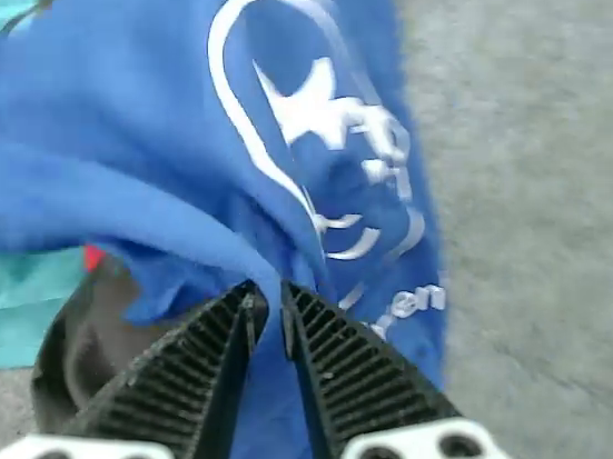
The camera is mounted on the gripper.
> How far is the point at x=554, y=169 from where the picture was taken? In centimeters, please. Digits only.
27
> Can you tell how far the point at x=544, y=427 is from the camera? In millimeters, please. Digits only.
278
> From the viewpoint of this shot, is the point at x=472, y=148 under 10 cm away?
No.
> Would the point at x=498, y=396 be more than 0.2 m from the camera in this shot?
Yes.
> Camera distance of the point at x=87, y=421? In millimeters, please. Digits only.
82
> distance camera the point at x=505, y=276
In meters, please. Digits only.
0.27
